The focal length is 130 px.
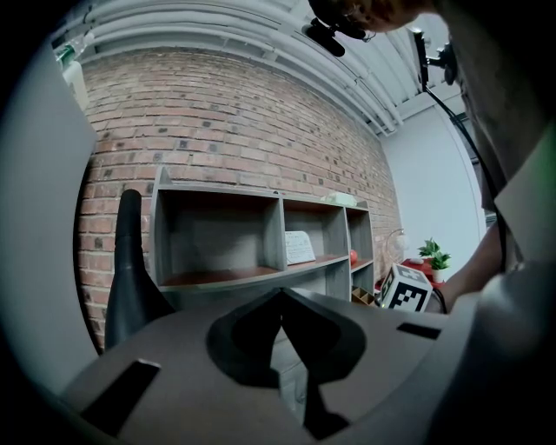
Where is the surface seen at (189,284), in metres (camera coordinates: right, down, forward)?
(-0.188, 0.133, 0.238)

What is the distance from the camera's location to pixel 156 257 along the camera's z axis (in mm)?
215

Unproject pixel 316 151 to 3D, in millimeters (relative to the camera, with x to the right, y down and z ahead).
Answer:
(239, -431, 711)

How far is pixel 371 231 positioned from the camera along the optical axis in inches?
24.42

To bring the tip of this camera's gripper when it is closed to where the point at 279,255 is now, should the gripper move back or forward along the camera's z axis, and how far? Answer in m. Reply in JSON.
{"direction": "forward", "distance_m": 0.259}

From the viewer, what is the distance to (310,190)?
0.636m

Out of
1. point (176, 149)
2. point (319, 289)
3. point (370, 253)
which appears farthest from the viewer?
point (370, 253)

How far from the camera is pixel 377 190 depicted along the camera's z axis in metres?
1.095

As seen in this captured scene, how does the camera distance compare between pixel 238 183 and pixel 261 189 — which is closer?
pixel 238 183

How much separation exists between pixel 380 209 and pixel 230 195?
1328mm

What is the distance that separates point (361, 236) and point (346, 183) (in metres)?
0.374

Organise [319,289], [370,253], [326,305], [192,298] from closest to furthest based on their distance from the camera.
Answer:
[326,305] < [192,298] < [319,289] < [370,253]

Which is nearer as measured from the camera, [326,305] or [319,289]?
[326,305]

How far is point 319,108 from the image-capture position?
2.786 feet

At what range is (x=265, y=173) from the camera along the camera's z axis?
1.734 ft

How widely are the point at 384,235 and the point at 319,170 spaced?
0.959m

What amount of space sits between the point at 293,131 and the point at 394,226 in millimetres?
1563

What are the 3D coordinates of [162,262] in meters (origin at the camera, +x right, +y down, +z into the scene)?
(-0.270, 0.092, 0.243)

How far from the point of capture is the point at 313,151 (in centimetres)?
69.6

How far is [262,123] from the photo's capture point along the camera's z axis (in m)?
0.559

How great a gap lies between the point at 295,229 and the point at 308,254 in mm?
128

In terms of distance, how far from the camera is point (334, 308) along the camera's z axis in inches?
2.44

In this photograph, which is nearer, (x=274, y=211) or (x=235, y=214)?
(x=274, y=211)

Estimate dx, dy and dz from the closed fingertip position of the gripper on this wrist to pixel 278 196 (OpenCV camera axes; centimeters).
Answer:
(-0.3, -12.8, 25.6)

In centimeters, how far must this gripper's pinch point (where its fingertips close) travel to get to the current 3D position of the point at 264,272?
25.2

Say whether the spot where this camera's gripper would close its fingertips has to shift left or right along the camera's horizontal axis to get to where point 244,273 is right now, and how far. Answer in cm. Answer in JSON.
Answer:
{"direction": "left", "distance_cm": 9.8}

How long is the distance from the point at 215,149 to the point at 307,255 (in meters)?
0.530
